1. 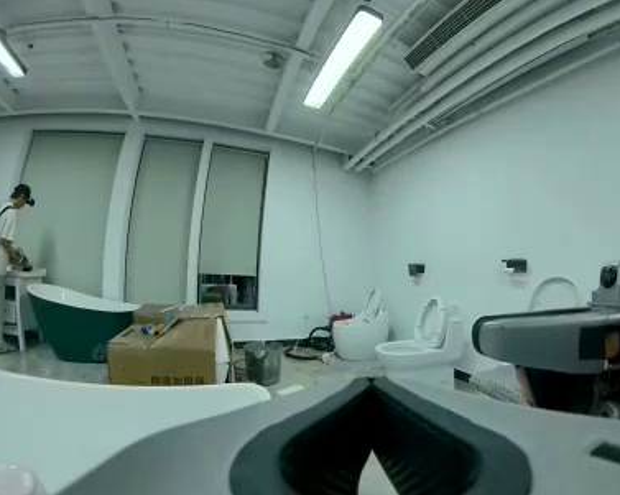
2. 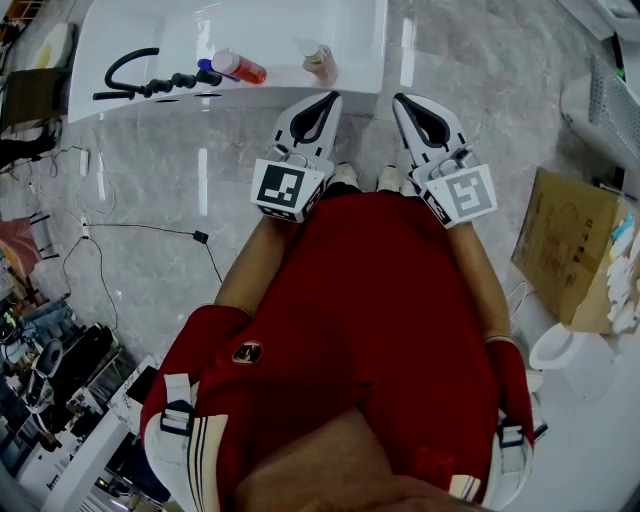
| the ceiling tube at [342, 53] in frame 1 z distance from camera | 1.7 m |
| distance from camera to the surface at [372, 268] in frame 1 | 3.6 m |
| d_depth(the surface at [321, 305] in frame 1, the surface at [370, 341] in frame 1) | 0.7 m |
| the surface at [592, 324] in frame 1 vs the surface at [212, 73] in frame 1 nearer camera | the surface at [592, 324] in frame 1 |
